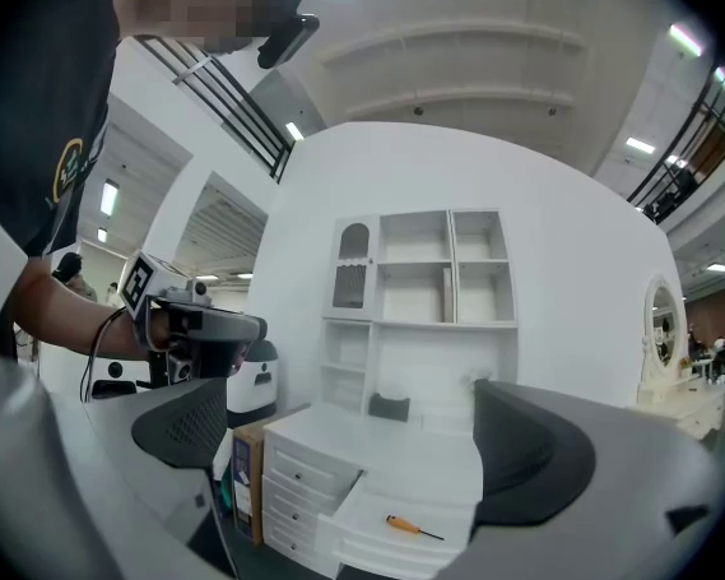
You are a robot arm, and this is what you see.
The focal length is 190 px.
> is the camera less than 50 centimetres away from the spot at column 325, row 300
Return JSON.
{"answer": false}
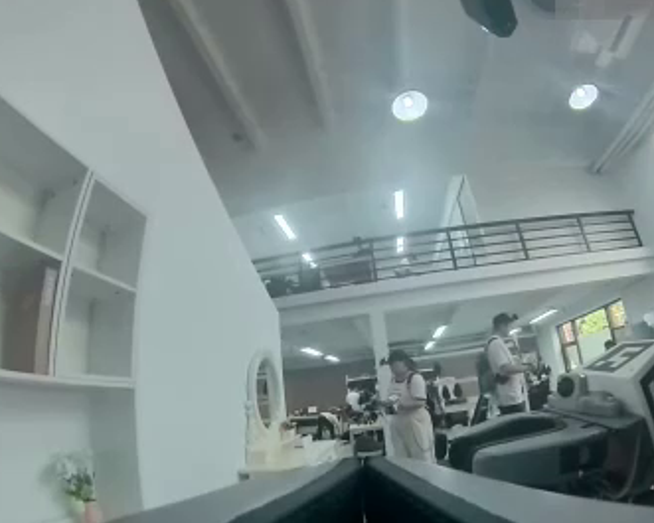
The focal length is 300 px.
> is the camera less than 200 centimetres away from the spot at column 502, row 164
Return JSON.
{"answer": false}
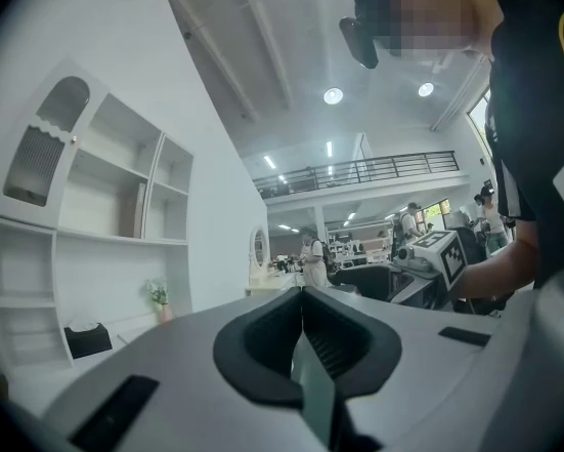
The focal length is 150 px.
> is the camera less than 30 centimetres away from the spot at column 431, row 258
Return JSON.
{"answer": true}
